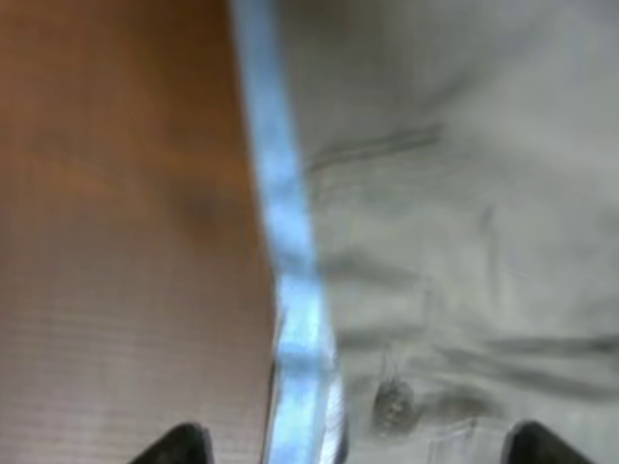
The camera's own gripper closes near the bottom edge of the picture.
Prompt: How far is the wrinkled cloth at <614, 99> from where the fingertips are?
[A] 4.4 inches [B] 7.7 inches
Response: B

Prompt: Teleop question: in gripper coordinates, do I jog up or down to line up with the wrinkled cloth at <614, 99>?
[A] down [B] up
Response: B

